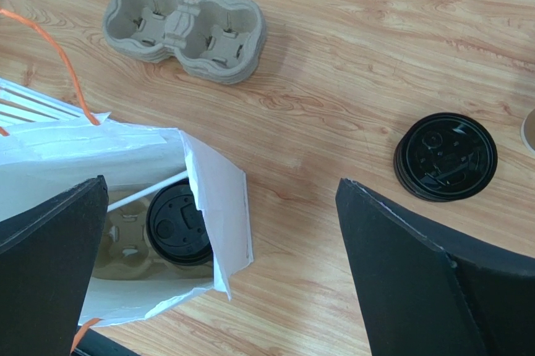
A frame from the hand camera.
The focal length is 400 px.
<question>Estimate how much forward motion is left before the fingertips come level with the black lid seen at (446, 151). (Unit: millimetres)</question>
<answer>~172 mm.</answer>
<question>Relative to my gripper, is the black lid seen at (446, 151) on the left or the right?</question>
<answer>Right.</answer>
